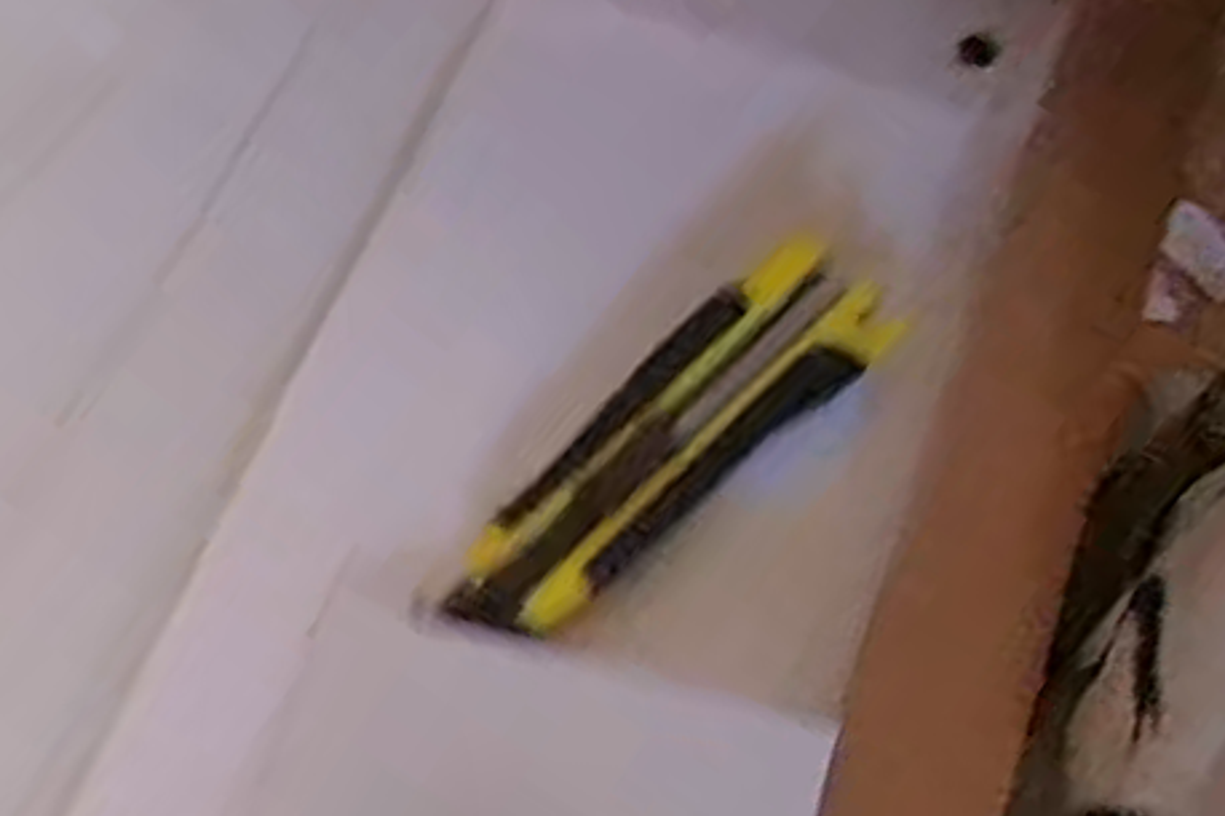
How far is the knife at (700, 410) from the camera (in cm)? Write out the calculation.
Edges: (458, 622), (863, 280)
Physical size across the line of sight ~ 13.0 cm
Size in the image = sqrt((863 - 458)**2 + (622 - 280)**2) = 530 px
Focal length ~ 1520 px
Depth = focal length * physical size / size in the image = 1520 * 13.0 / 530 = 37.3 cm
